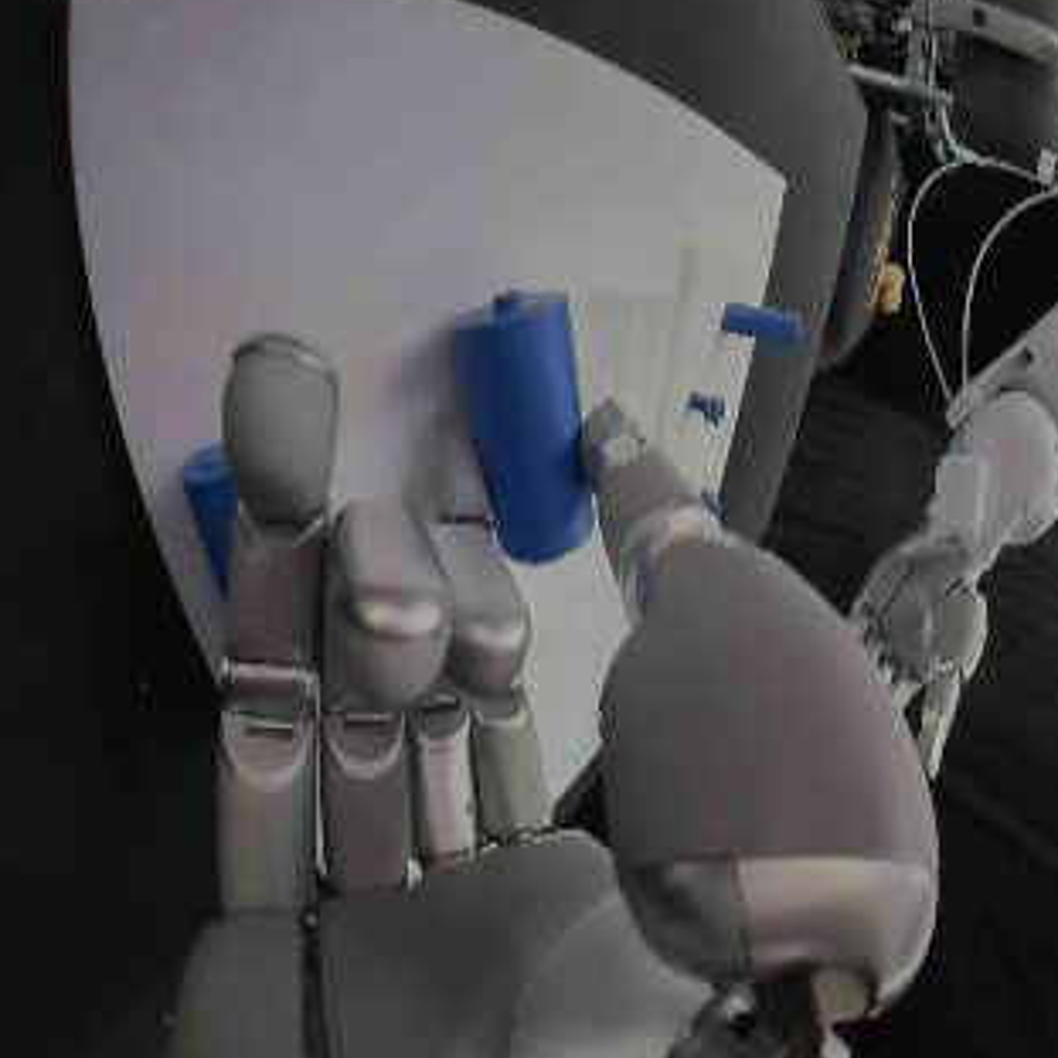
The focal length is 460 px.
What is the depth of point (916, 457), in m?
2.020
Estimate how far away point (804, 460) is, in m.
1.760
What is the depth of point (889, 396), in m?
2.459
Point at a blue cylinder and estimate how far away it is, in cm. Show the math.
Location: (535, 423)
Edges: (468, 433), (580, 422)
Size in pixels = √((580 − 468)² + (433 − 422)²) = 113 px
Actual size ≈ 3.2 cm
Depth = focal length × actual size / size in pixels = 460 × 3.2 / 113 = 13.0 cm
